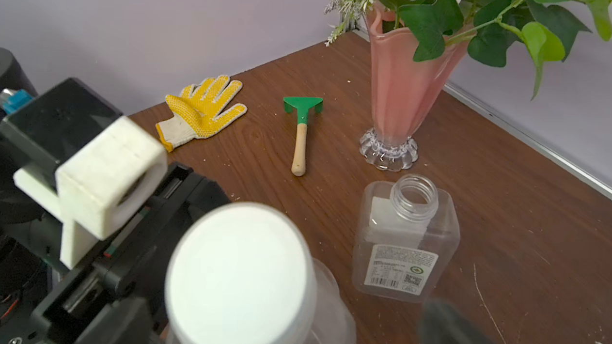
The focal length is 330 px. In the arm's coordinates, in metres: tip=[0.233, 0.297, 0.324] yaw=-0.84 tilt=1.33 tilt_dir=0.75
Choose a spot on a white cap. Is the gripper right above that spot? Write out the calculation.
White cap: pixel (242, 272)
Going straight down, the gripper lands at: (271, 318)
Gap right in the image: about -0.006 m
Gap up in the image: about -0.001 m
Image right, in the arm's axes = (cos(yaw), sin(yaw)) = (cos(-0.84), sin(-0.84)) = (0.667, -0.745)
Image up, in the arm's axes = (-sin(yaw), cos(yaw)) = (0.745, 0.667)
Move = gap right * image right + gap up * image up = -0.006 * (0.667, -0.745) + (-0.001) * (0.745, 0.667) = (-0.005, 0.004) m
New position = tip + move = (0.233, 0.297) + (-0.005, 0.004) = (0.228, 0.301) m
Distance to move = sqrt((-0.005)^2 + 0.004^2) = 0.006 m
Lined up (within 0.02 m)? 0.006 < 0.02, so yes
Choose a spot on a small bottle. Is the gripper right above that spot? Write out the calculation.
Small bottle: pixel (406, 243)
Going straight down, the gripper lands at: (271, 318)
Gap right in the image: about 0.119 m
Gap up in the image: about 0.136 m
Image right, in the arm's axes = (cos(yaw), sin(yaw)) = (cos(-0.84), sin(-0.84)) = (0.667, -0.745)
Image up, in the arm's axes = (-sin(yaw), cos(yaw)) = (0.745, 0.667)
Move = gap right * image right + gap up * image up = 0.119 * (0.667, -0.745) + 0.136 * (0.745, 0.667) = (0.181, 0.002) m
New position = tip + move = (0.233, 0.297) + (0.181, 0.002) = (0.414, 0.299) m
Distance to move = sqrt(0.181^2 + 0.002^2) = 0.181 m
Lined up (within 0.02 m)? 0.181 >= 0.02, so no
